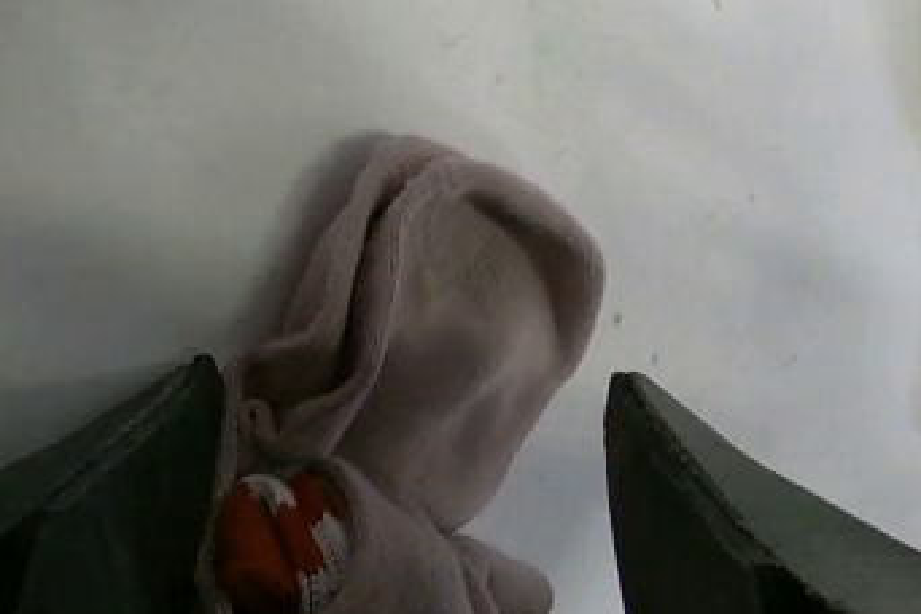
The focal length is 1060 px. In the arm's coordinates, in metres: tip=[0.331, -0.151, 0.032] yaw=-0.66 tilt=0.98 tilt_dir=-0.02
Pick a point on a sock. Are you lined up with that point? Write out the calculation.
Sock: pixel (281, 542)
Spot straight below the gripper: (361, 371)
Gap right in the picture ≈ -0.025 m
Gap up in the picture ≈ -0.012 m
Picture right, in the arm's axes = (cos(yaw), sin(yaw)) = (cos(-0.66), sin(-0.66)) = (0.790, -0.613)
Picture up, in the arm's axes = (-sin(yaw), cos(yaw)) = (0.613, 0.790)
Move = gap right × picture right + gap up × picture up = -0.025 × (0.790, -0.613) + (-0.012) × (0.613, 0.790) = (-0.027, 0.006) m
Target = tip + move = (0.331, -0.151) + (-0.027, 0.006) = (0.304, -0.145) m
Distance to move = √((-0.027)² + 0.006²) = 0.028 m
Lined up (within 0.02 m)? 0.028 ≥ 0.02, so no
